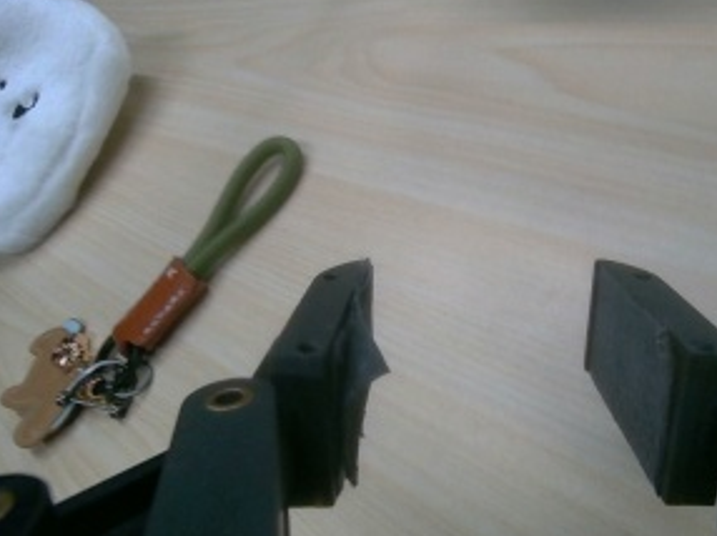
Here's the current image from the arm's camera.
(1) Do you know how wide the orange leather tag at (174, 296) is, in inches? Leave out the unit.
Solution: 0.6
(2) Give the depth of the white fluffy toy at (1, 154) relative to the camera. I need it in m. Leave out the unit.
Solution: 0.286
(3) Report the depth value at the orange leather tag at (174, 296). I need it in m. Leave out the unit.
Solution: 0.204
